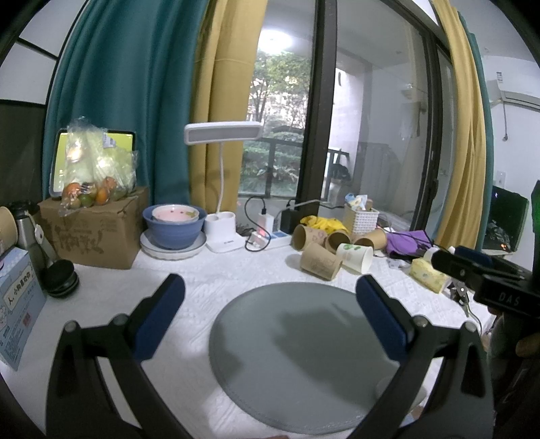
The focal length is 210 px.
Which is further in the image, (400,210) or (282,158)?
(400,210)

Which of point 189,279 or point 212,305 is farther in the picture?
point 189,279

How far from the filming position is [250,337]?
268mm

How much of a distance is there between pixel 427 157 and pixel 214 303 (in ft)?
4.33

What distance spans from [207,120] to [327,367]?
0.57m

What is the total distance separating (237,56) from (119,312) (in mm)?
601

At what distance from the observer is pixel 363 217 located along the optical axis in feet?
2.06

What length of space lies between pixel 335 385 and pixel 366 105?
93.9cm

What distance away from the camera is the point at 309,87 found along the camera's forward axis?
2.122 feet

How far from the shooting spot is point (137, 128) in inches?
17.85

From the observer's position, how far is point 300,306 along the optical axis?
35.0 cm

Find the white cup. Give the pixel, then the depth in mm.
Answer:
[354, 257], 470 mm

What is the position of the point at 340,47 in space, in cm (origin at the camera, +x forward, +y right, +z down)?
(57.9, 28.8, -68.9)

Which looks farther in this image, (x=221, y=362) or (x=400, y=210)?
(x=400, y=210)

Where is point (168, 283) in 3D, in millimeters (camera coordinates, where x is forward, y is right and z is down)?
(91, -50, 32)

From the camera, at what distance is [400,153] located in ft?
2.94

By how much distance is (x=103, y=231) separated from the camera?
311 millimetres

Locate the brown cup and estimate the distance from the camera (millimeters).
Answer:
(320, 260), 440 millimeters

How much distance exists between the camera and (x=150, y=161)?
505 mm
